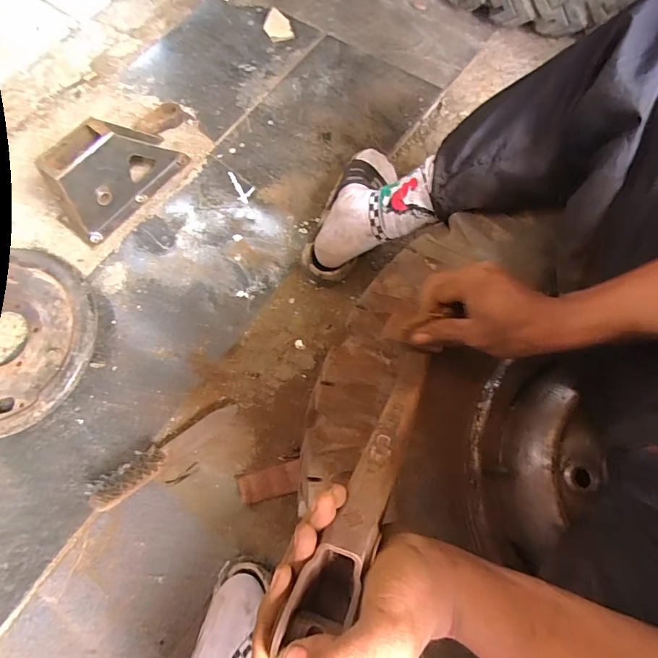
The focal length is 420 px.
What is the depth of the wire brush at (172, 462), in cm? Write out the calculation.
Opposite edges: (92, 509), (237, 413)
Actual size parallel to the image plane ≈ 25.1 cm
Apparent size = sqrt((237 - 92)^2 + (509 - 413)^2) = 174 px
Depth = focal length * actual size / apparent size = 420 * 25.1 / 174 = 60.6 cm
